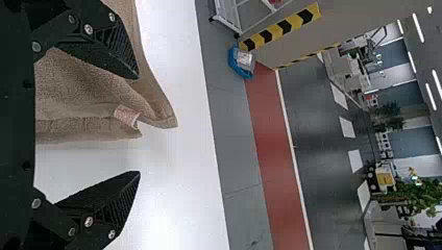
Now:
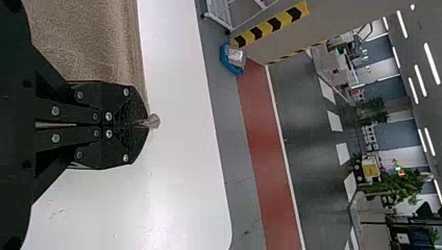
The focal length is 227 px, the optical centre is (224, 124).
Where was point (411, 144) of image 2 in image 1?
[428, 152]
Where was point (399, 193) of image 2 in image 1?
[416, 204]
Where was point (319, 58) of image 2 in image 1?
[331, 63]
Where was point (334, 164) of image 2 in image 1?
[346, 171]
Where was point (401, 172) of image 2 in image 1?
[418, 181]
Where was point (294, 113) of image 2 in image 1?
[305, 118]
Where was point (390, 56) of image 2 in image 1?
[405, 61]
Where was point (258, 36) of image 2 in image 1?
[267, 40]
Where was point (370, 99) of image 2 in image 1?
[384, 105]
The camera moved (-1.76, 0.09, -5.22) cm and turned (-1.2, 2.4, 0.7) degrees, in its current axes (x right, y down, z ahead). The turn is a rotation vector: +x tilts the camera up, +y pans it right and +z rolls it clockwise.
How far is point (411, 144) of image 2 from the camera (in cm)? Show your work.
In image 1: (428, 152)
Lens distortion: small
With the camera's turn undone = (428, 152) rotated by (1.2, -2.4, -0.7) degrees = (411, 144)
Shift in x = 411 - 411 = 0 px, too small to triangulate
Depth by eye ≈ 1195.8 cm
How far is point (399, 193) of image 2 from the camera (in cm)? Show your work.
In image 1: (416, 204)
Lens distortion: small
With the camera's turn undone = (416, 204) rotated by (1.2, -2.4, -0.7) degrees = (400, 194)
Shift in x = 400 - 399 = 1 px, too small to triangulate
Depth by eye ≈ 678.6 cm
